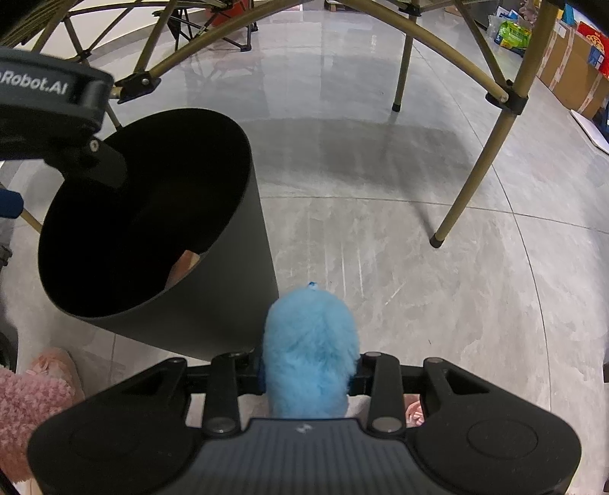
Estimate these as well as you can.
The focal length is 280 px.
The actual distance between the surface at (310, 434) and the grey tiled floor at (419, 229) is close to 501 mm.
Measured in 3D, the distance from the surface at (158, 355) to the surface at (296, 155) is 475 mm.
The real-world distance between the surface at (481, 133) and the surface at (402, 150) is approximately 321 mm.
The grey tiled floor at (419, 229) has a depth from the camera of 493 mm.
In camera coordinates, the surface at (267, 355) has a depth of 95 mm.
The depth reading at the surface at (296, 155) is 569 mm.
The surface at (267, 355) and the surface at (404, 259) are 419 mm apart.
